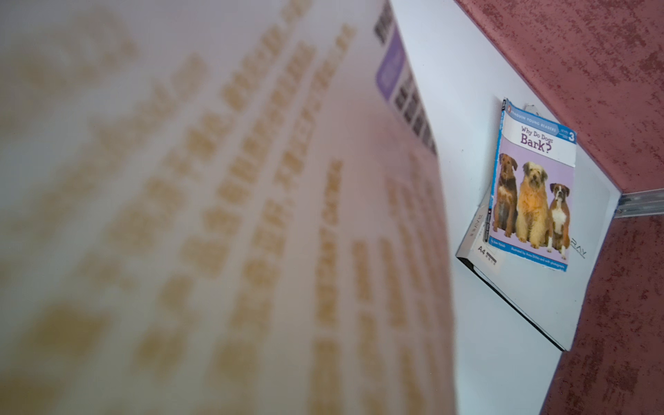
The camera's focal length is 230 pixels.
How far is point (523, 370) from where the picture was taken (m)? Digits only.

0.347

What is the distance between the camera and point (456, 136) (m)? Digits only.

0.385

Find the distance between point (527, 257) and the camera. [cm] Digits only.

34.9

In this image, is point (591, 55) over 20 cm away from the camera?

Yes

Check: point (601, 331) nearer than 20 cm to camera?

No

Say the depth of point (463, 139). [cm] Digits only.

38.8

